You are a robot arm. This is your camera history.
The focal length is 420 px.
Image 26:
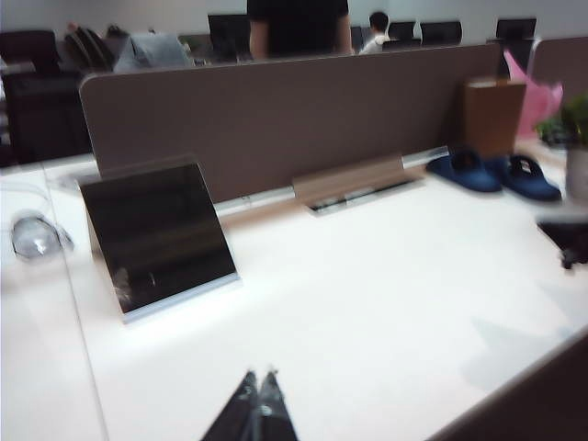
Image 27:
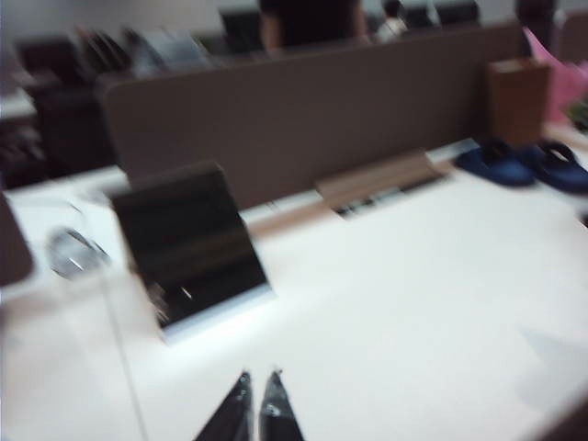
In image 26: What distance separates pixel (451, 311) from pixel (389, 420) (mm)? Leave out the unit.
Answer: 234
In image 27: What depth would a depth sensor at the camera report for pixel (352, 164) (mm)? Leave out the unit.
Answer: 1092
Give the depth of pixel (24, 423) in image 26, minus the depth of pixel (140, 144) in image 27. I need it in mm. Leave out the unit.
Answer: -332
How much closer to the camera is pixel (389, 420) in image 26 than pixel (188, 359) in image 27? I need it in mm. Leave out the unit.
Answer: 122
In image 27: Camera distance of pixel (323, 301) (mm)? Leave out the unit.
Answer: 686
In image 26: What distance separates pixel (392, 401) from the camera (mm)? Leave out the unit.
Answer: 499
